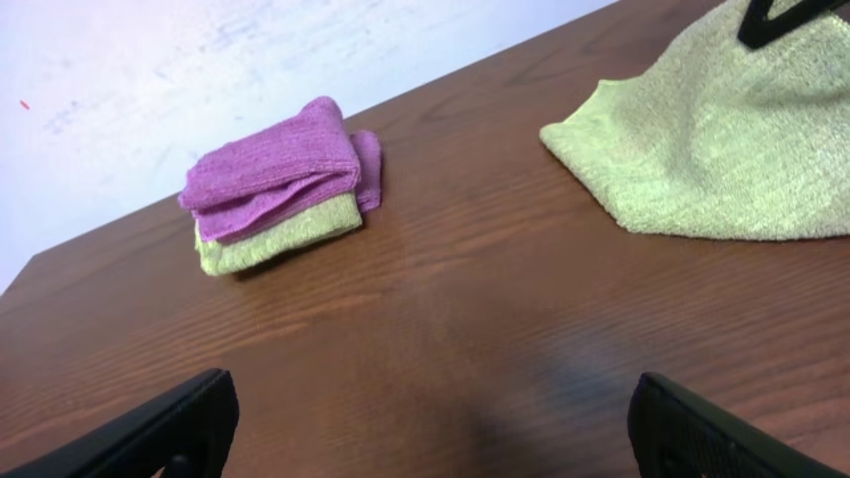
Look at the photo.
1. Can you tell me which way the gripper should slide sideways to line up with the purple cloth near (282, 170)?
left
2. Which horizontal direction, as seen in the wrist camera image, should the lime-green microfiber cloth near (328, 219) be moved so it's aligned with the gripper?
right
